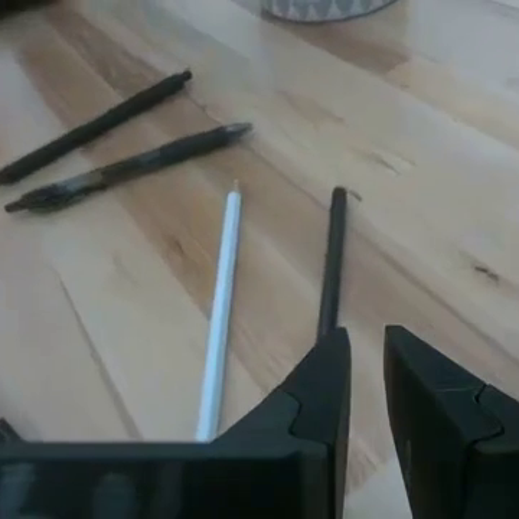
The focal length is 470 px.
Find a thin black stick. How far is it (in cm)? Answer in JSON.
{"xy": [335, 229], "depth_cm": 21.7}
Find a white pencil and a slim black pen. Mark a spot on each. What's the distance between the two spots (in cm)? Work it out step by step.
White pencil: at (212, 381), depth ≈ 17.7 cm
Slim black pen: at (58, 195), depth ≈ 25.6 cm
Gap in the image plane ≈ 13.2 cm
Depth gap = 25.6 - 17.7 = 7.9 cm
Total distance = √(gap in the image plane² + depth gap²) = √(13.2² + 7.9²) = 15.4 cm
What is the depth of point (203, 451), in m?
0.035
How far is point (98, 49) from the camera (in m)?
0.381
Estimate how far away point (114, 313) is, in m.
0.207
